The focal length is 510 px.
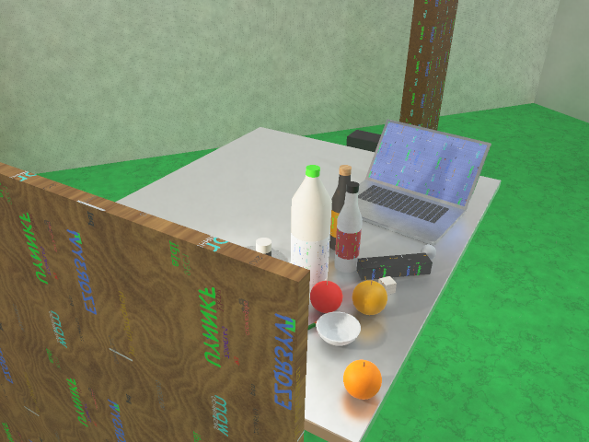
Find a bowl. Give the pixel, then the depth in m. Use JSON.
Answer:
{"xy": [338, 328], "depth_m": 1.093}

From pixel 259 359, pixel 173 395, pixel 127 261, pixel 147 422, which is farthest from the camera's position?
pixel 147 422

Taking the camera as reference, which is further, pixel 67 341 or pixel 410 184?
pixel 410 184

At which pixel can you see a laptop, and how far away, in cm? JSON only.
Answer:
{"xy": [421, 180], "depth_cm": 162.7}

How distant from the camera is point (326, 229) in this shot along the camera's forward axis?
1111 mm

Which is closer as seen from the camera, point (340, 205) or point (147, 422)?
point (147, 422)

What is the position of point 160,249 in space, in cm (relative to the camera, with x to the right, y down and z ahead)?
(-13.1, 2.7, 49.9)

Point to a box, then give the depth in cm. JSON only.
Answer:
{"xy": [394, 266], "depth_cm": 124.5}

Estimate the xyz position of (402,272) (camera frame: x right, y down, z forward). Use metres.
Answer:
(0.267, 0.126, 1.258)

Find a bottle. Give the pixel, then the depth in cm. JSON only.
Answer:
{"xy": [349, 231], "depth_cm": 121.7}

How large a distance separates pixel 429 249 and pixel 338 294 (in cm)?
33.0

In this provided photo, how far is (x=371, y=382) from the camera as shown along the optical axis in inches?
35.50

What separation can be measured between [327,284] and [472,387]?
0.995m

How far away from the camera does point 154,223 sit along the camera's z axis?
502 mm

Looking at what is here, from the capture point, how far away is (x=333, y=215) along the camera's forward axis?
1319mm

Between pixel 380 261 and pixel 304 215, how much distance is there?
28.2cm

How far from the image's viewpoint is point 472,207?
5.207 feet

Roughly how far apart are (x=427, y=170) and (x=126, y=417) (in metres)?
1.206

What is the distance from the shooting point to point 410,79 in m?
2.788

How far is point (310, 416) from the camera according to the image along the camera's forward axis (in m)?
0.900

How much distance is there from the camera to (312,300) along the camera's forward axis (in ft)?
3.679
